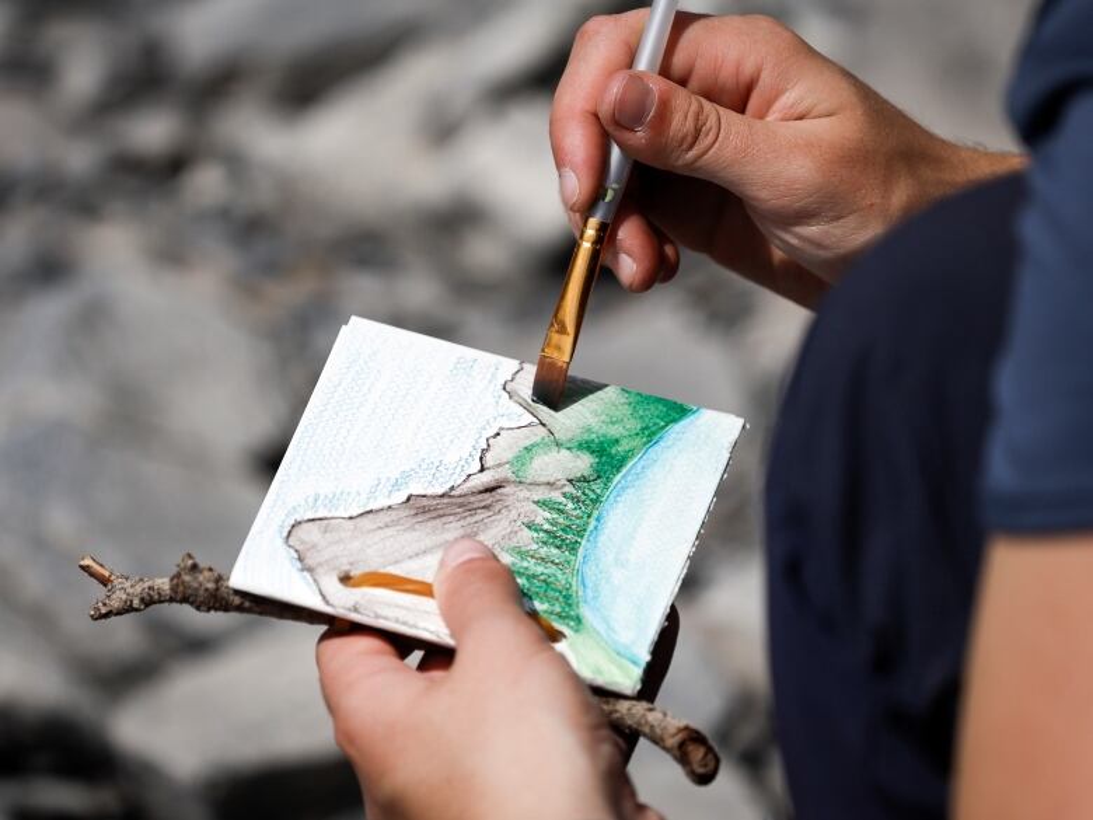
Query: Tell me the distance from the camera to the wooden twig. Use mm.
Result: 521mm
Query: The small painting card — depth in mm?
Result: 553mm
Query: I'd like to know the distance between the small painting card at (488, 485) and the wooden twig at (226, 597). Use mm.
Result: 84mm
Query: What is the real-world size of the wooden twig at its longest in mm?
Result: 182mm
